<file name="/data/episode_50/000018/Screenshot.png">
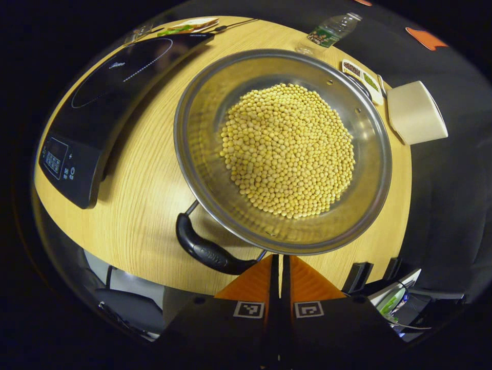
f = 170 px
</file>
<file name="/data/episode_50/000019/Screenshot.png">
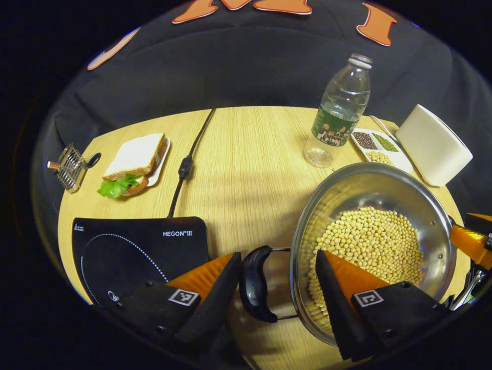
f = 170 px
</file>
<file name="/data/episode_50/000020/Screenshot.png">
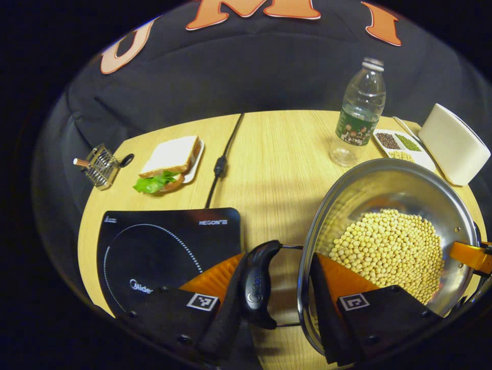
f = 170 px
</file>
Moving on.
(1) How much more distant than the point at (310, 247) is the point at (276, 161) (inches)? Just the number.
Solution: 7
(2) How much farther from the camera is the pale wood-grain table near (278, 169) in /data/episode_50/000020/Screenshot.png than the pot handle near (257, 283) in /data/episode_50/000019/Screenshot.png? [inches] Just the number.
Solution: 6
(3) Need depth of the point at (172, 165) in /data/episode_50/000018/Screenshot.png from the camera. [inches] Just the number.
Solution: 6
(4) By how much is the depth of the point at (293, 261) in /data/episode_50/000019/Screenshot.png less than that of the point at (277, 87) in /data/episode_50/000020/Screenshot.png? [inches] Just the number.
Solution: 12
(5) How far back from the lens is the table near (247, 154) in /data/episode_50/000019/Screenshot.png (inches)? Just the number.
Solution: 11
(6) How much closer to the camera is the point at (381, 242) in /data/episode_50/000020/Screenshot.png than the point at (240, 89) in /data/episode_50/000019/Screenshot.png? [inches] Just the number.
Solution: 11
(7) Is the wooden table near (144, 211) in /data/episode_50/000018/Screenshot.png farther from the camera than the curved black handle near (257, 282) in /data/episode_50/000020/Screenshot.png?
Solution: Yes
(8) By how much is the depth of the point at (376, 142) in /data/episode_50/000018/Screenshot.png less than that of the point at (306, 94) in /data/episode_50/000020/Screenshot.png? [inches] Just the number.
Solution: 10
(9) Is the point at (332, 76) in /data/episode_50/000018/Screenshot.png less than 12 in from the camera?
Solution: Yes
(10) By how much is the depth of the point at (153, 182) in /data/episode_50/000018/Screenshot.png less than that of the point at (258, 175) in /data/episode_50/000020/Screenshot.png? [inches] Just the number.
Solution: 4
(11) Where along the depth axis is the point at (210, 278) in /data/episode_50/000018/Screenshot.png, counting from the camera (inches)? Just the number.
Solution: 6
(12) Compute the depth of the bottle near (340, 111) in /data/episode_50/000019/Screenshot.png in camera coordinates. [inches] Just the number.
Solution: 7
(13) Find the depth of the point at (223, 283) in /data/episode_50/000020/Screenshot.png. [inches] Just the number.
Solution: 4
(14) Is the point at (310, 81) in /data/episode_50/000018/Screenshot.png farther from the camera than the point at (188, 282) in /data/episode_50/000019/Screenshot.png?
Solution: Yes
